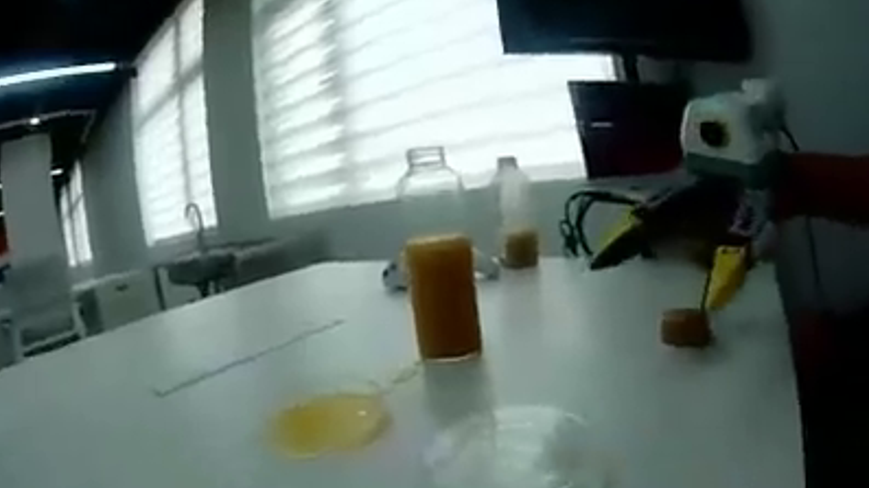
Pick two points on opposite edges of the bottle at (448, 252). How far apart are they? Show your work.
Actual size ≈ 6.9 cm
Endpoints: (403, 257), (474, 250)
Size in pixels = √((474 − 403)² + (257 − 250)²) = 71 px
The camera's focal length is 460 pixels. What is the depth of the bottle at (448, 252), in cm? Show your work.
Distance from the camera = focal length × actual size / size in pixels = 460 × 6.9 / 71 = 44.7 cm
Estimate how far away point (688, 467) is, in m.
0.238
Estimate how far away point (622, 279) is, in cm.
70.8
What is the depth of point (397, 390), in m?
0.400
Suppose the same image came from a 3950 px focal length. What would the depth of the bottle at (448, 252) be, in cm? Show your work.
Distance from the camera = focal length × actual size / size in pixels = 3950 × 6.9 / 71 = 383.9 cm
